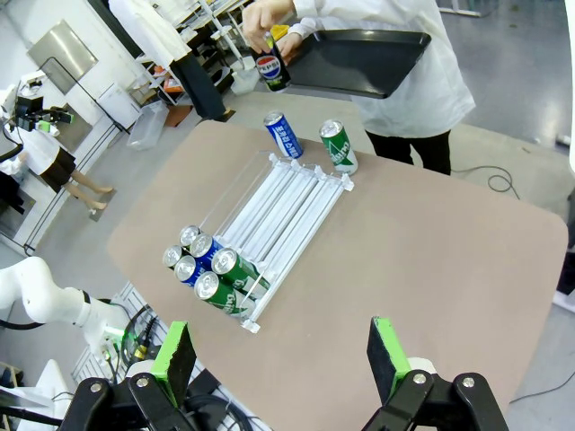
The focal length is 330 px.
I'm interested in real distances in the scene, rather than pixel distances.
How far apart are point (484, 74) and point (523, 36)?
2.667 ft

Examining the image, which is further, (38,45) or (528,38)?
(38,45)

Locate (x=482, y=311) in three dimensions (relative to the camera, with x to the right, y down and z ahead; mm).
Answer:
(324, 149, 462)

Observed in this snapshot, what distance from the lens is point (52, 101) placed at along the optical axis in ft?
10.374

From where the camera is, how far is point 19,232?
134.16 inches

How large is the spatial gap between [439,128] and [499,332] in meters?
0.620

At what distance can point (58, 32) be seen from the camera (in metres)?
2.842

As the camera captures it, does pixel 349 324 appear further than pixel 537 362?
No

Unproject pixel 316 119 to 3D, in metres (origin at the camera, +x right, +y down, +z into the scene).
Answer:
(0.209, -0.741, 2.291)

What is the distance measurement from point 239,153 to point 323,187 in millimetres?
332

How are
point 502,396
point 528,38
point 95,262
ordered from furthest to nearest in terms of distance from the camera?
point 95,262 > point 528,38 > point 502,396

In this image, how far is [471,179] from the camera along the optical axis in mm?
1552

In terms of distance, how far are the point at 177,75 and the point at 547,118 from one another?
8.728 feet

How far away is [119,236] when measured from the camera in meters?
1.002

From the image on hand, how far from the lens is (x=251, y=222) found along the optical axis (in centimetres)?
76.4

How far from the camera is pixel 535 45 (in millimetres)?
1850

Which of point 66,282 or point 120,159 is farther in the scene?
point 120,159

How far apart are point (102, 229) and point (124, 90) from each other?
1.896m

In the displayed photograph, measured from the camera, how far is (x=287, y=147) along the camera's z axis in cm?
79.5

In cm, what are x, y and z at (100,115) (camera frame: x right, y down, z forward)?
(-253.4, -143.6, 373.8)

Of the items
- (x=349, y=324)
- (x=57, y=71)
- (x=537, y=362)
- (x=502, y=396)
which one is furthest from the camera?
(x=57, y=71)

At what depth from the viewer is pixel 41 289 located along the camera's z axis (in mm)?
673

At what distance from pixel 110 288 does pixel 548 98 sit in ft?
11.756
